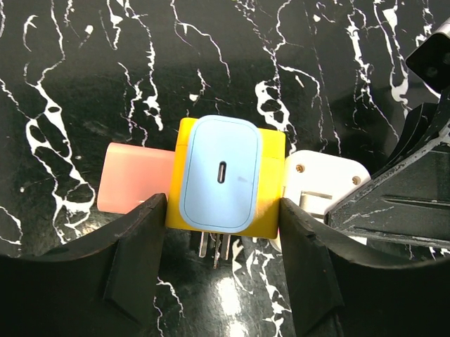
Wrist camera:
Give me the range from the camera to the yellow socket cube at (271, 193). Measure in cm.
14.2 centimeters
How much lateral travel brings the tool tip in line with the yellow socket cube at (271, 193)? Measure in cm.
right 2.5 centimeters
